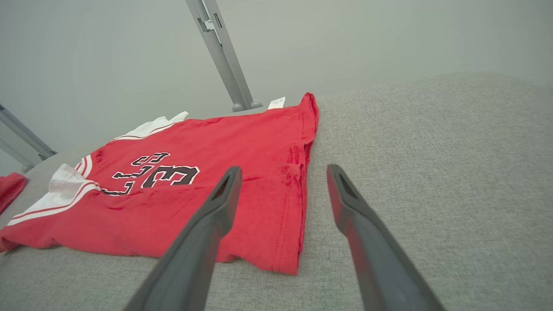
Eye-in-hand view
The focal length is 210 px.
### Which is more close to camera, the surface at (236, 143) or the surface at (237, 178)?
the surface at (237, 178)

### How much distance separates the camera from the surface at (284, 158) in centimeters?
24.4 cm

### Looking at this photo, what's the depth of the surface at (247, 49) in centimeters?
60.8 cm

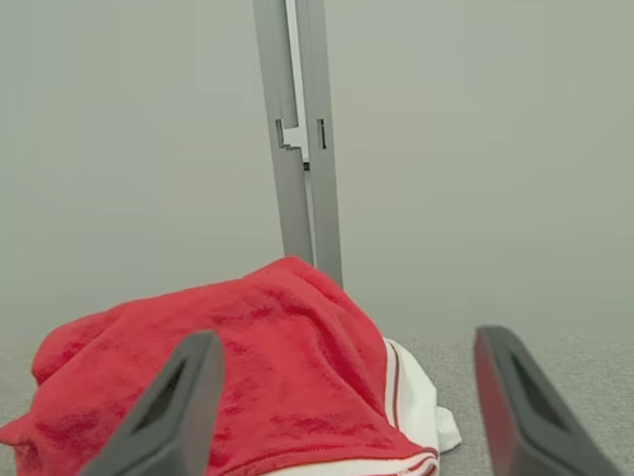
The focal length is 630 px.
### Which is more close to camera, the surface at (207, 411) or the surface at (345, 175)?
the surface at (207, 411)

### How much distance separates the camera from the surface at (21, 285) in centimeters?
93.3 cm

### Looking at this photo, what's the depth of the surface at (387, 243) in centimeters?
80.9 cm

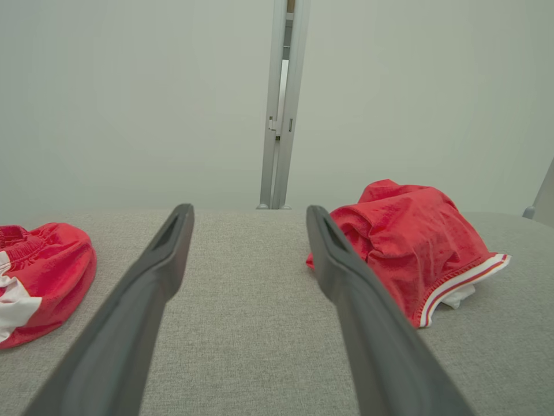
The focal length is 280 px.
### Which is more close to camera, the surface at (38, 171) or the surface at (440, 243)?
the surface at (440, 243)

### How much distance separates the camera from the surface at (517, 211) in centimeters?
110.7 cm

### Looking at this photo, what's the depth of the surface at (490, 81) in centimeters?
86.8 cm

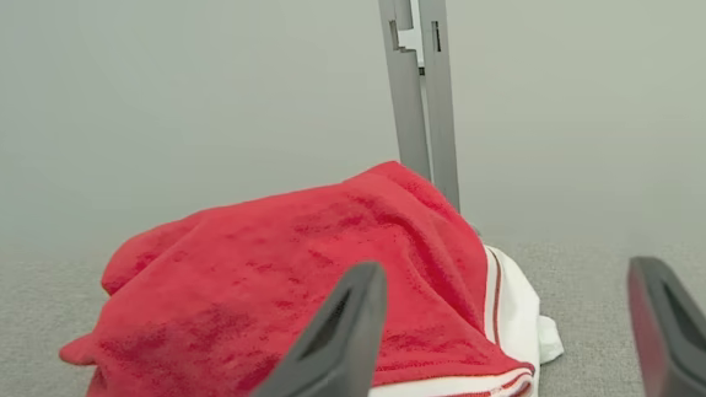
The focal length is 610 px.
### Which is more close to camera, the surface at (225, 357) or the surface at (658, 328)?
the surface at (658, 328)

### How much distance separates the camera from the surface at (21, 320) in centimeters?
46.1 cm

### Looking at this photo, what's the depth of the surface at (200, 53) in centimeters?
85.1 cm

